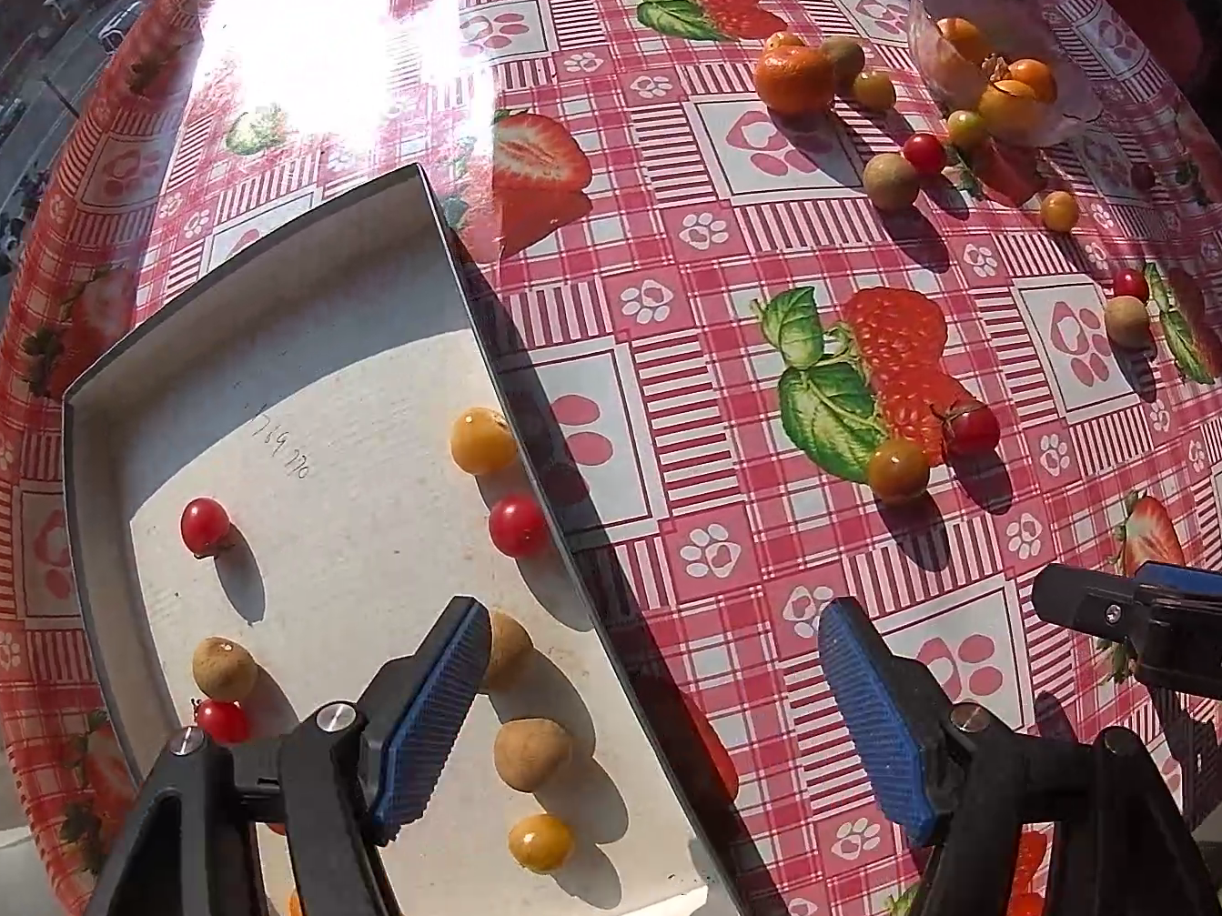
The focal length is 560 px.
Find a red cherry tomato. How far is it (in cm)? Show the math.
Location: (514, 523)
Edge pixels: (503, 497), (531, 553)
Apparent size = √((531 - 503)² + (553 - 497)²) = 63 px
Actual size ≈ 1.9 cm
Distance = focal length · actual size / apparent size = 560 · 1.9 / 63 = 16.9 cm
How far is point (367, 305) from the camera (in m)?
0.195
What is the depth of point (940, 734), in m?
0.068
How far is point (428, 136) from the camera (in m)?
0.222
